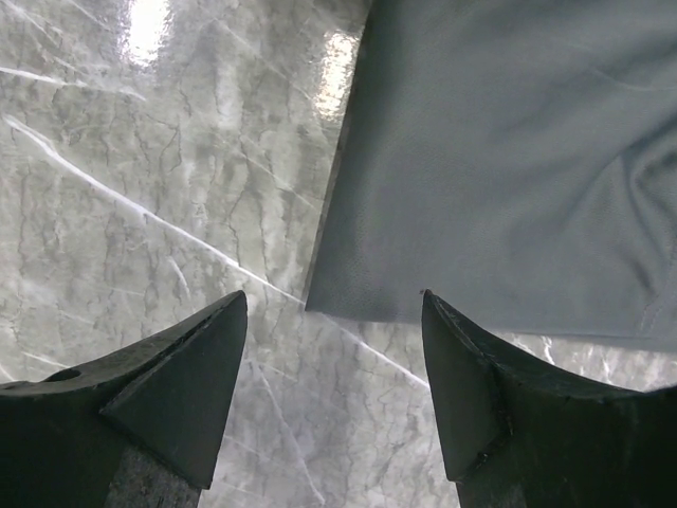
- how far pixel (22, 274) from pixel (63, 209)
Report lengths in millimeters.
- 32 mm
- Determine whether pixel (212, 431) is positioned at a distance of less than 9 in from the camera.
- yes
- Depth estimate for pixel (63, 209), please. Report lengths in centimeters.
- Around 16.2 cm.
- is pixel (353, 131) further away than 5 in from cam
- yes
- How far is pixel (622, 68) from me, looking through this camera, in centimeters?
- The depth is 19.9 cm.
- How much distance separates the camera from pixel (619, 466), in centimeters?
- Roughly 4.5 cm from the viewpoint.
